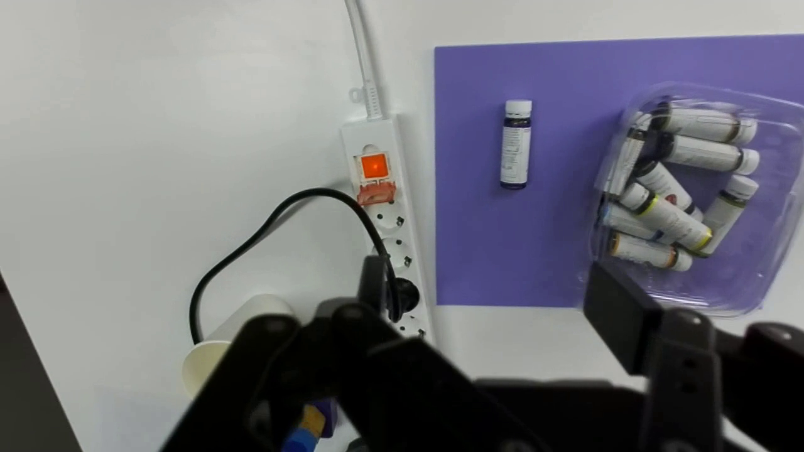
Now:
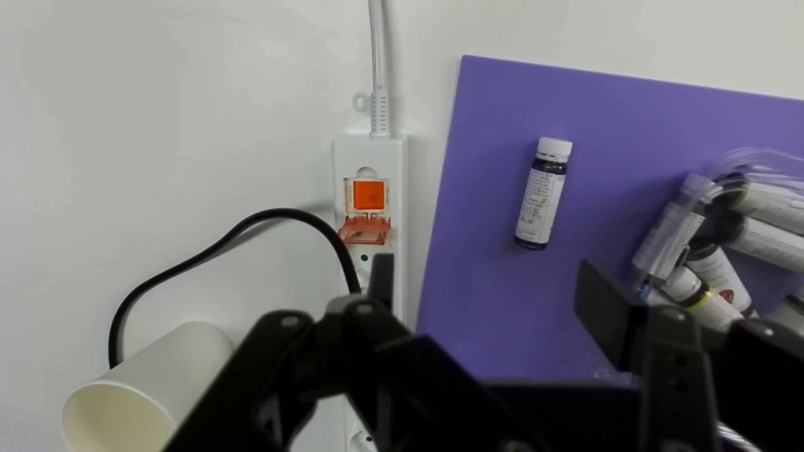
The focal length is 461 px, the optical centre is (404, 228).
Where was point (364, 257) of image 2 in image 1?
[380, 216]
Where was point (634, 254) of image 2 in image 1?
[594, 180]
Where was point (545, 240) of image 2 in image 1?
[524, 180]
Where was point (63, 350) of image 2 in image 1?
[155, 335]
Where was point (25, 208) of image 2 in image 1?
[106, 226]
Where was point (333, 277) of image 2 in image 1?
[359, 236]
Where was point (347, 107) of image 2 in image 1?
[346, 100]
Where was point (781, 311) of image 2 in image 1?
[717, 205]
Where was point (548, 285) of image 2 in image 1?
[531, 216]
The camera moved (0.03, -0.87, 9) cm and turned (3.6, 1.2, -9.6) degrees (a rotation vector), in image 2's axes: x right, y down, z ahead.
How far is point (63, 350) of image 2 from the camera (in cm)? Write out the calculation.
Match in image 1: (155, 335)
Lens distortion: small
Corrected for the turn = (155, 335) rotated by (-3.6, -1.2, 9.6) degrees = (122, 322)
Disparity in x = 122 - 63 = 59 px
Pixels from centre = 122 - 404 = -282 px
Depth = (focal length * move right - pixels from centre * move ahead) / disparity = (461 * 0.03 - (-282) * 9) / 59 = (13.83 - (-2538)) / 59 = 2551.83 / 59 = 43.3 cm
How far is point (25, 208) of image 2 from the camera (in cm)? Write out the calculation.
Match in image 1: (106, 226)
Lens distortion: small
Corrected for the turn = (106, 226) rotated by (-3.6, -1.2, 9.6) degrees = (95, 204)
Disparity in x = 95 - 25 = 70 px
Pixels from centre = 95 - 404 = -309 px
Depth = (focal length * move right - pixels from centre * move ahead) / disparity = (461 * 0.03 - (-309) * 9) / 70 = (13.83 - (-2781)) / 70 = 2794.83 / 70 = 39.9 cm
